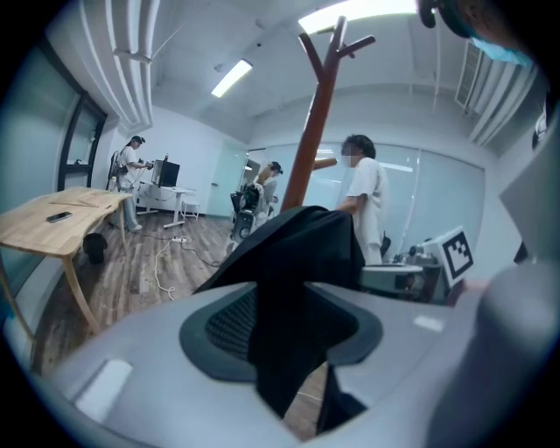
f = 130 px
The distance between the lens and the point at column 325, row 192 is 91in.
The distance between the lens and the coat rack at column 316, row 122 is 7in.
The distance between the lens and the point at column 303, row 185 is 8in.
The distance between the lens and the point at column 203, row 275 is 58in.
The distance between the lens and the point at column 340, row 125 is 87in.
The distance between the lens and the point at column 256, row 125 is 156in.
